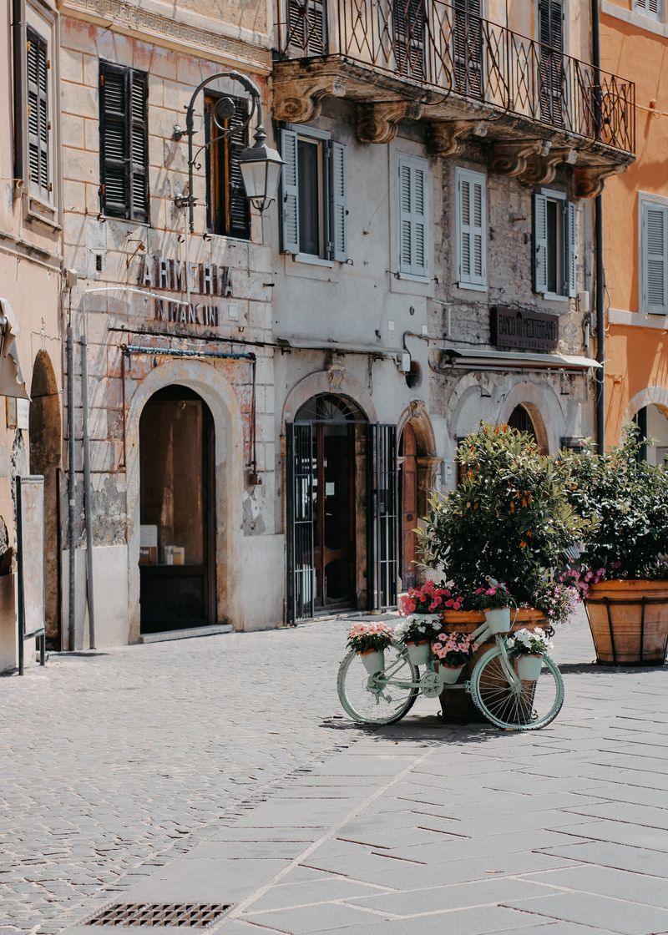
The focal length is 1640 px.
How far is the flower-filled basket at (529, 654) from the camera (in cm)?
995.3
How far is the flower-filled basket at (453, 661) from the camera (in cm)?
1003.9
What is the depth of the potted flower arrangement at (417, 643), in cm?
1008.6
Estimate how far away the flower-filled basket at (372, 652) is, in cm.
1021.1
